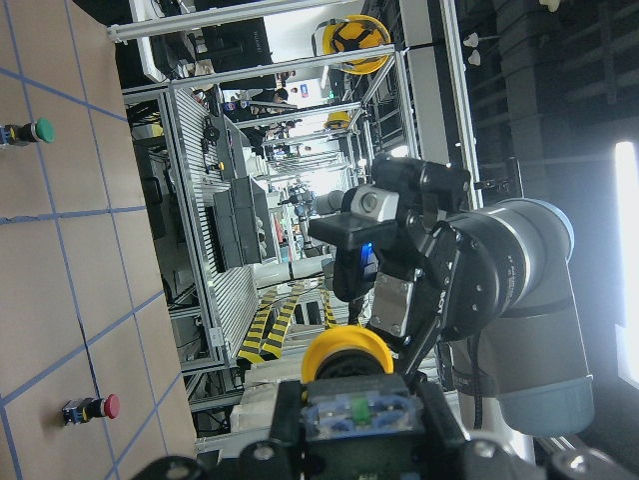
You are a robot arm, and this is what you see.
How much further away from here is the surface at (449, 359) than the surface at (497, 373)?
The surface at (449, 359) is farther by 85 mm.
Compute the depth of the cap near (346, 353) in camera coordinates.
The camera is 169 mm from the cap near (346, 353).
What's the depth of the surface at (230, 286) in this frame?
Somewhere near 2366 mm.
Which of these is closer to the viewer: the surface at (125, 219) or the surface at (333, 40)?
The surface at (125, 219).
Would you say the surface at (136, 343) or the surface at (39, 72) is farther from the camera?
The surface at (136, 343), I'd say.
